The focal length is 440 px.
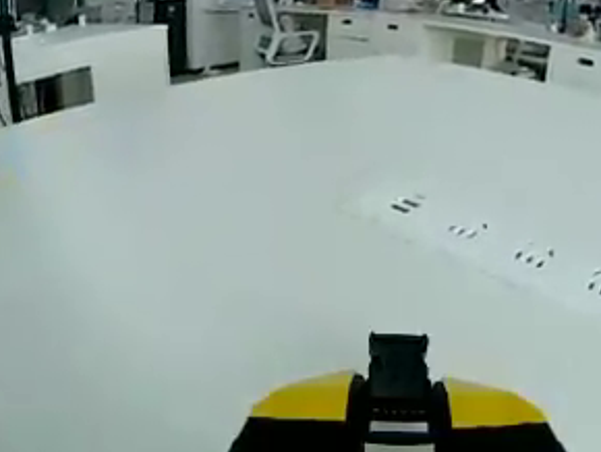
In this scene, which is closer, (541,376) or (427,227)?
(541,376)

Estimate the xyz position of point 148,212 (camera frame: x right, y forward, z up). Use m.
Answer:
(-0.101, 0.276, 0.007)

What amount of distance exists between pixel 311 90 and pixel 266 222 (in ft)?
1.178

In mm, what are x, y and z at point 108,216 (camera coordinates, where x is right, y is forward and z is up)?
(-129, 274, 4)

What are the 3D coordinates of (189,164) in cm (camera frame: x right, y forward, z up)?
(-9.1, 34.4, 4.7)

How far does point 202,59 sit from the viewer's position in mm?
4396

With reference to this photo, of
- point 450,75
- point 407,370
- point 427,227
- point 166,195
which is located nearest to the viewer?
point 407,370

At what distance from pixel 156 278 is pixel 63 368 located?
0.070 meters

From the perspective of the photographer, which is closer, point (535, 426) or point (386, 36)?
point (535, 426)

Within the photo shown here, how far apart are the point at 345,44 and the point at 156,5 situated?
2864 mm

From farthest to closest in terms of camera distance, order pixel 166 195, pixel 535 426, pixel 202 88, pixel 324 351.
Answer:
pixel 202 88 → pixel 166 195 → pixel 324 351 → pixel 535 426

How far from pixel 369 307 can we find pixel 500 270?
0.240 ft

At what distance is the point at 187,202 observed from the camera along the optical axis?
0.946 feet

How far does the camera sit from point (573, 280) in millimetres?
191

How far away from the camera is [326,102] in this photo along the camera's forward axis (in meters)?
0.510

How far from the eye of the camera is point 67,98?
1817mm

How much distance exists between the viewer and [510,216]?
25.3cm

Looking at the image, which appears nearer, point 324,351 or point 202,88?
point 324,351

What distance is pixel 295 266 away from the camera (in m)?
0.220

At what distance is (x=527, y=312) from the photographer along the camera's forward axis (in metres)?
0.176

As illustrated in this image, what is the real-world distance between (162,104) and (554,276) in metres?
0.490

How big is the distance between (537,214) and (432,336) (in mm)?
140

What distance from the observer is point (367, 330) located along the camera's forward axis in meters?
0.177
